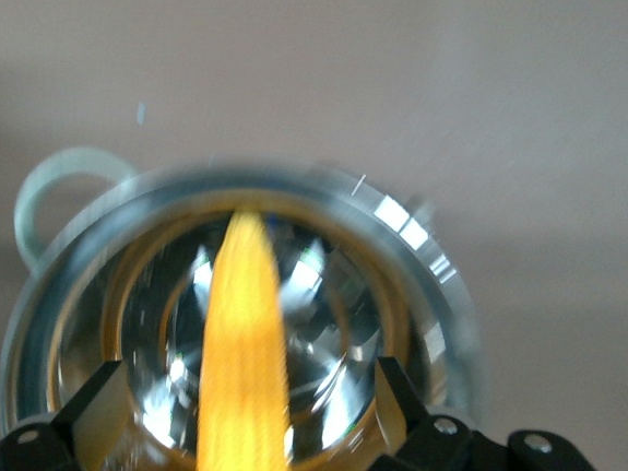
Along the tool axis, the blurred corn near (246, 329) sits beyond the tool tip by 0.019 m.
